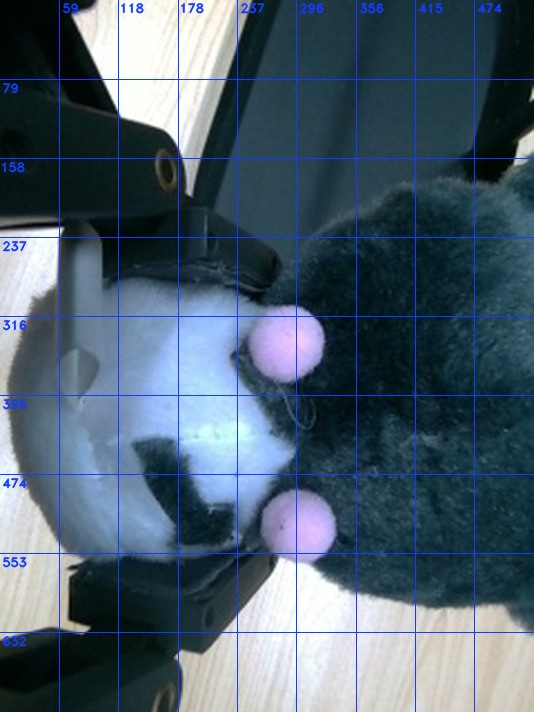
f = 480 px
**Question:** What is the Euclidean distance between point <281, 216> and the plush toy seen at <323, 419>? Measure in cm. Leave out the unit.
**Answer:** 20.7

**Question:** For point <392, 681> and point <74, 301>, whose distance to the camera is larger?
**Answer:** point <392, 681>

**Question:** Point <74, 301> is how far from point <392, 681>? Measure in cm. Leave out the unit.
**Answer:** 28.0

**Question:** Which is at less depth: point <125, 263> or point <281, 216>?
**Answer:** point <125, 263>

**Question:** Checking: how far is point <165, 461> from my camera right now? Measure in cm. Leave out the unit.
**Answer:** 7.5

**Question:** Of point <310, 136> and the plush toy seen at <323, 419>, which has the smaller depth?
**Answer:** plush toy seen at <323, 419>

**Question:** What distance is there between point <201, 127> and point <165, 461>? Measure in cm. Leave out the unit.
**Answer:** 24.0

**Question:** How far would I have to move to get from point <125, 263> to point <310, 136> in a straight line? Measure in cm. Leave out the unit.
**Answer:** 22.5

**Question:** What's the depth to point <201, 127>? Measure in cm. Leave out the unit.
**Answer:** 26.8

